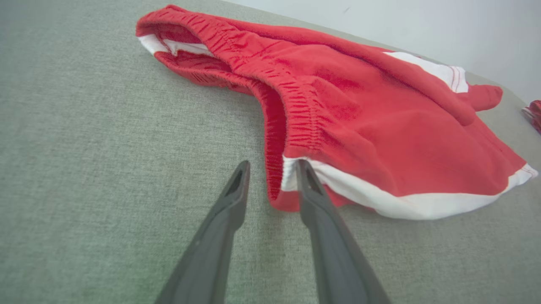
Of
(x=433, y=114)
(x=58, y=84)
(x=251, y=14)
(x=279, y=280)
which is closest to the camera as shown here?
(x=279, y=280)

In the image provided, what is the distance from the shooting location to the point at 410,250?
14.4 cm

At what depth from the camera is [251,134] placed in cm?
15.3

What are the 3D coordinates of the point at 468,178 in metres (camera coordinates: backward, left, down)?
(-0.172, -0.170, 0.016)

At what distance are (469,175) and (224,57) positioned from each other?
0.22 metres

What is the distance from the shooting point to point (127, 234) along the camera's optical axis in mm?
105

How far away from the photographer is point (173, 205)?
0.12 meters

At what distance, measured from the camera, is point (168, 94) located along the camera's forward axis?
0.15 m

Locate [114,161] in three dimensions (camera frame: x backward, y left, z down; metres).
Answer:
(-0.120, 0.094, 0.000)

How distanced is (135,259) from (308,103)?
0.412ft

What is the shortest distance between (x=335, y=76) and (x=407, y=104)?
7.6cm

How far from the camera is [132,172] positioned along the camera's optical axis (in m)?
0.12

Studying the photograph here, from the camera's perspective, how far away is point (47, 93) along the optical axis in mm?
131

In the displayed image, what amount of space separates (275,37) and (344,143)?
0.376ft

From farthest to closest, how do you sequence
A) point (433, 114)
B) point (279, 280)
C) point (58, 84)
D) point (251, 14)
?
point (251, 14) → point (433, 114) → point (58, 84) → point (279, 280)

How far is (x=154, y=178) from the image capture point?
0.397 ft

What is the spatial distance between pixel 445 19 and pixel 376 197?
0.67 metres

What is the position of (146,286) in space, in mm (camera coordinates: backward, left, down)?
(-97, 62, 62)

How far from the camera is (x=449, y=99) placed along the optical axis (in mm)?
195

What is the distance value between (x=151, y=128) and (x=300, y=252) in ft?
0.41

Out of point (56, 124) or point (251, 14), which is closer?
point (56, 124)

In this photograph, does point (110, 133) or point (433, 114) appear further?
point (433, 114)

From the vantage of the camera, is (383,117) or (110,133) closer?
(110,133)
